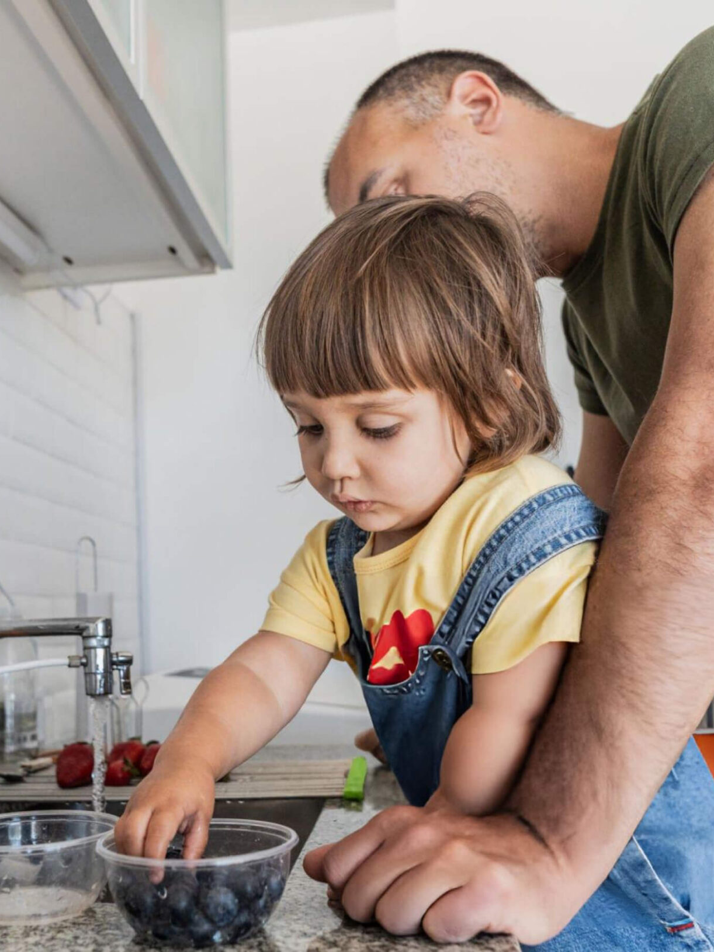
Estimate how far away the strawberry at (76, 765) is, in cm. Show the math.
Opposite edges: (74, 742), (74, 788)
Actual size ≈ 6.0 cm
Size in pixels = 788 − 742 = 46 px
Focal length ≈ 1050 px
Distance = focal length × actual size / size in pixels = 1050 × 6.0 / 46 = 137.0 cm
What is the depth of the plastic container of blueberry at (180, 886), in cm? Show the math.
Opposite edges: (105, 872), (297, 843)
Actual size ≈ 12.4 cm
Size in pixels = √((297 − 105)² + (872 − 843)²) = 194 px
Distance = focal length × actual size / size in pixels = 1050 × 12.4 / 194 = 67.1 cm
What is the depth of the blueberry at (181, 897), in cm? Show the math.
Opposite edges: (181, 871), (181, 929)
Actual size ≈ 3.7 cm
Size in pixels = 929 − 871 = 58 px
Distance = focal length × actual size / size in pixels = 1050 × 3.7 / 58 = 67.0 cm
